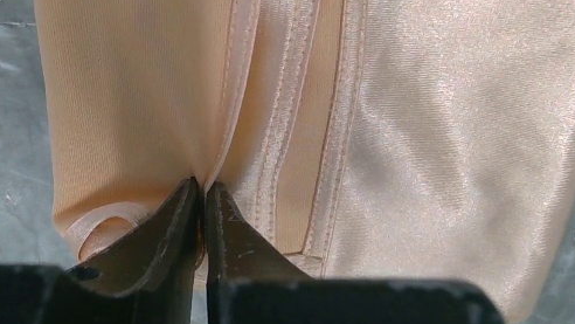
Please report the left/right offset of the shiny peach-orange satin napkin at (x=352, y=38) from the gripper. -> right by 1.7 in
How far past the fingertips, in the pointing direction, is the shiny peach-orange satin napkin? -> 1.0 in
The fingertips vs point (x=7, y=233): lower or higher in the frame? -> higher
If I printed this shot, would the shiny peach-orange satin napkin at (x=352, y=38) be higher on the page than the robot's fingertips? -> yes
